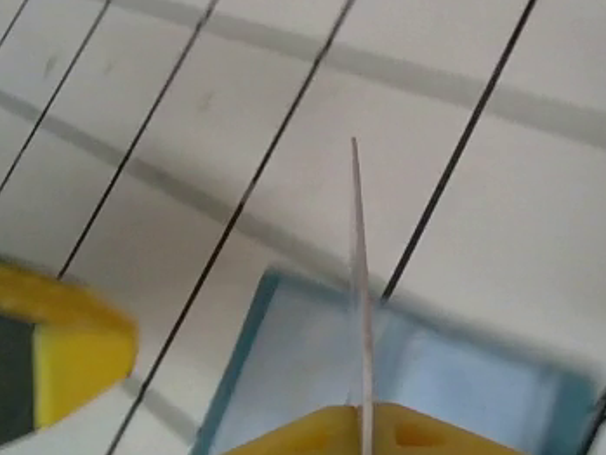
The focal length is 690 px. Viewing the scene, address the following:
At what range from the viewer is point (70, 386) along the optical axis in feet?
0.776

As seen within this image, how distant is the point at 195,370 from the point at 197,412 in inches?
0.79

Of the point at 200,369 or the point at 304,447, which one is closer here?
the point at 304,447

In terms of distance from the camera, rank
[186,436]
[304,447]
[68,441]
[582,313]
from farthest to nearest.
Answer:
1. [68,441]
2. [186,436]
3. [582,313]
4. [304,447]

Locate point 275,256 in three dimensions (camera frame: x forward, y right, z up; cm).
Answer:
(34.1, -1.3, -1.4)

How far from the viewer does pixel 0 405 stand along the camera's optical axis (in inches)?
9.02

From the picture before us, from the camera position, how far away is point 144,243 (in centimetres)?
39.0

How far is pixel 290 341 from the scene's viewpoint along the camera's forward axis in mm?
321

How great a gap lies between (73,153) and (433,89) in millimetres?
246

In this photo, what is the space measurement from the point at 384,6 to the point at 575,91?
0.385 feet

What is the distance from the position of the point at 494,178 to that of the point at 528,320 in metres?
0.064

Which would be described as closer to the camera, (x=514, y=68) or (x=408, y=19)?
(x=514, y=68)

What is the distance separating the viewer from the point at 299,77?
0.369m

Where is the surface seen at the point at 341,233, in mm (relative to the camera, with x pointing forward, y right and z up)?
(325, 18, -3)

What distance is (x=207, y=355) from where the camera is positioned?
13.54 inches

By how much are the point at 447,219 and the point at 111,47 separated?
0.281 m

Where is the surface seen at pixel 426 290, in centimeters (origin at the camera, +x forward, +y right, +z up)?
(29.3, 5.3, -2.7)

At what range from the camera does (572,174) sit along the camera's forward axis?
27.5 centimetres

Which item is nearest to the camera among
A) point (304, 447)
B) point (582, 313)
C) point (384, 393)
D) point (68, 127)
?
point (304, 447)

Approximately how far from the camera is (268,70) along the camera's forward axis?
38.4cm

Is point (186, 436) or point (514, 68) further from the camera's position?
point (186, 436)

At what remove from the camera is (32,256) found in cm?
43.9

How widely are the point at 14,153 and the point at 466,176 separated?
1.081 feet
